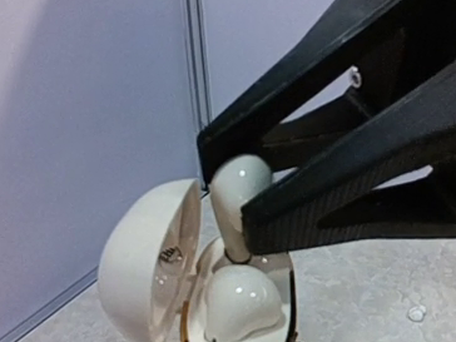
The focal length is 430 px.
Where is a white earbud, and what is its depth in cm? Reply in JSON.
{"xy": [242, 296], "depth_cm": 7.5}
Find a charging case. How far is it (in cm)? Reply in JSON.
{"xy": [153, 279], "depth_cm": 7.4}
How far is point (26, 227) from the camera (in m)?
0.568
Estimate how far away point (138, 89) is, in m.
0.764
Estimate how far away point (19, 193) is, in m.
0.554
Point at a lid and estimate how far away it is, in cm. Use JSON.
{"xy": [148, 256], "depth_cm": 7.6}
